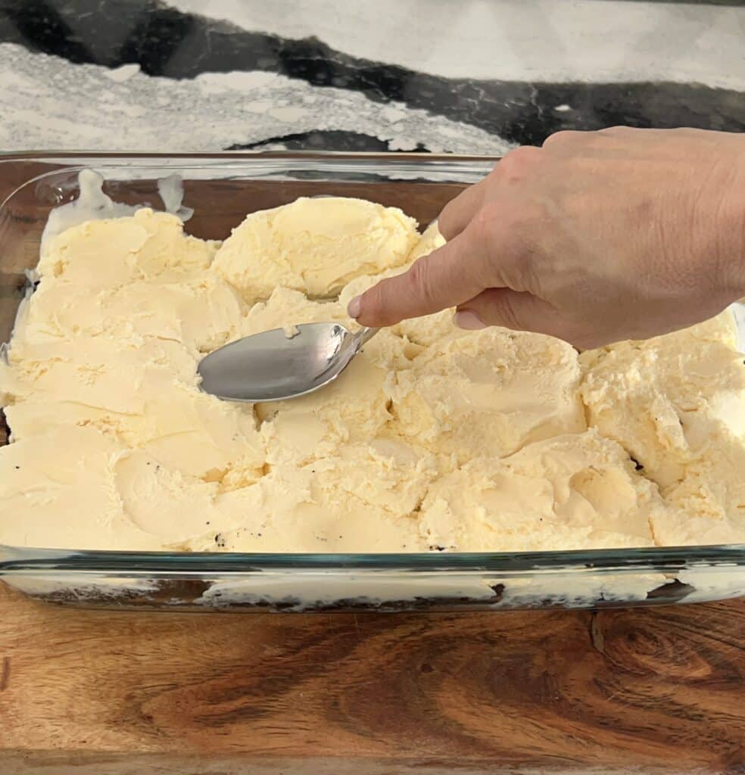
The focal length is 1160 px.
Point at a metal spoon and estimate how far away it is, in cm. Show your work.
Pixel: (281, 362)
Edges: (201, 382), (377, 332)
Span in the image = √((377 − 201)² + (382 − 332)²) = 183 px
Actual span ≈ 7.6 cm
Distance = focal length × actual span ÷ span in the image = 1160 × 7.6 ÷ 183 = 48.2 cm
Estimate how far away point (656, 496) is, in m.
0.46
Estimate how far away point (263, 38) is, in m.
0.69
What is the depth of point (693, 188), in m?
0.37
